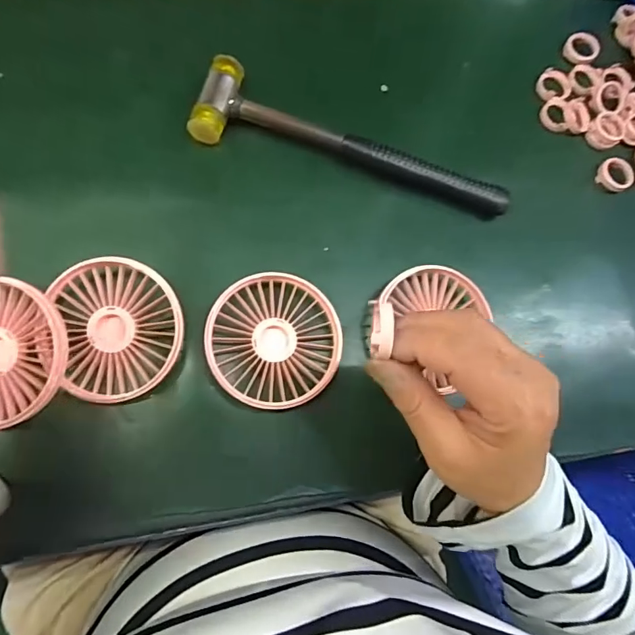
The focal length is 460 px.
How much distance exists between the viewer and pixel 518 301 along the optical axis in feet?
1.174

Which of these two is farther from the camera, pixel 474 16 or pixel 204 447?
pixel 474 16

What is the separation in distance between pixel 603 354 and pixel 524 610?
0.193 meters

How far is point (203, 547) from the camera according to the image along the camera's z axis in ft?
1.121

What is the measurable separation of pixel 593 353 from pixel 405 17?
317 millimetres

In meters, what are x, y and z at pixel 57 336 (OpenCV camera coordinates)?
(-0.153, 0.011, 0.264)

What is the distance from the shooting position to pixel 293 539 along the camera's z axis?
1.150 feet

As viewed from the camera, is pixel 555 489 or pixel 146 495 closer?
pixel 555 489

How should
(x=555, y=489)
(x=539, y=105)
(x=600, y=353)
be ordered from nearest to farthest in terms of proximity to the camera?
(x=555, y=489), (x=600, y=353), (x=539, y=105)

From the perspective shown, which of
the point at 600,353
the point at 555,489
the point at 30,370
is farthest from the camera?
the point at 600,353

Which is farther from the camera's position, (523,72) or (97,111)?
(523,72)

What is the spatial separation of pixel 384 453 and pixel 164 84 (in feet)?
1.011

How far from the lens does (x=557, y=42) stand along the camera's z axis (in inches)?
16.10

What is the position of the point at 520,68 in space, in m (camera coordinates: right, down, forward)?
(0.170, -0.208, 0.397)

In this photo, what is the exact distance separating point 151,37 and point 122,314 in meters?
0.218

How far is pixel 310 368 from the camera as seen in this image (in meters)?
0.308

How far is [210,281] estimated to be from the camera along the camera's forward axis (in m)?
0.320

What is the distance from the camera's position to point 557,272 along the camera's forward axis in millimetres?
362

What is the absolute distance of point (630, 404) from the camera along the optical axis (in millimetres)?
355

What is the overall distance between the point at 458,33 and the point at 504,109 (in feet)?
0.258

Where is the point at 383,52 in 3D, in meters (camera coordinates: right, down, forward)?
(0.054, -0.219, 0.388)

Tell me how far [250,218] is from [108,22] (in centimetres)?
18.1

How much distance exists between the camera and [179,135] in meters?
0.335
